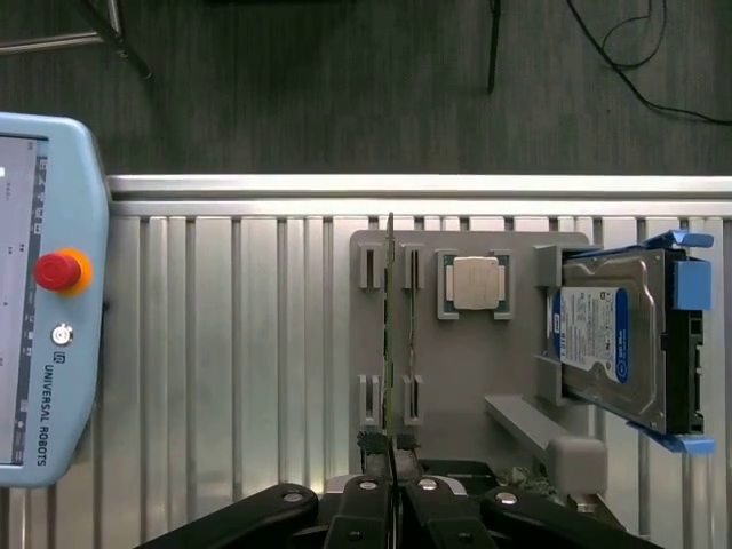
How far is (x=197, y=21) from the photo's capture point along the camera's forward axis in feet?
4.078

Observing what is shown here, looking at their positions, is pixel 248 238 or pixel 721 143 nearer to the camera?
pixel 248 238

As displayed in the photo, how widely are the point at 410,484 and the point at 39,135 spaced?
1.314 ft

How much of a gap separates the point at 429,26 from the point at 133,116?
864 millimetres

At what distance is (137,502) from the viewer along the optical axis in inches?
15.14

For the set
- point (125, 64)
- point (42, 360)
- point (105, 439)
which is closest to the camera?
point (42, 360)

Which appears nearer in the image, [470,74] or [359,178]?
[359,178]

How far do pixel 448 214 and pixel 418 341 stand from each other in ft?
0.375

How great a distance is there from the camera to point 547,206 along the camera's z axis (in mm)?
399

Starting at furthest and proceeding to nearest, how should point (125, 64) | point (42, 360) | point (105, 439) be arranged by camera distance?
1. point (125, 64)
2. point (105, 439)
3. point (42, 360)

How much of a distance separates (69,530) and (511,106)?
1320mm

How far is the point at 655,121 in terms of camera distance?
129.3cm

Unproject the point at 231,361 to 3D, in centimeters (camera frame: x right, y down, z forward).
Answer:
(-11.5, 7.1, 38.8)

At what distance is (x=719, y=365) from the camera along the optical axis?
0.400 meters

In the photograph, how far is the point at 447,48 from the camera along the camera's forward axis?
1.270m

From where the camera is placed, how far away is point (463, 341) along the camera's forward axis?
386 millimetres

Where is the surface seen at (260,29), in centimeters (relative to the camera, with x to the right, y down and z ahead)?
(-29.3, -70.1, 124.9)

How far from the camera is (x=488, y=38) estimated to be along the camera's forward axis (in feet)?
4.188

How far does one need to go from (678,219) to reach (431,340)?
0.828ft

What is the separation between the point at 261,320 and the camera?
38.9 centimetres

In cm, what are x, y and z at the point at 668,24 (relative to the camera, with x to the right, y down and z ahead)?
(88.9, -74.8, 130.6)

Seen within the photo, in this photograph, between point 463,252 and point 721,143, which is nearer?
point 463,252

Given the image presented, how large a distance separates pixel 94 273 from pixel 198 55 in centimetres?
110.7
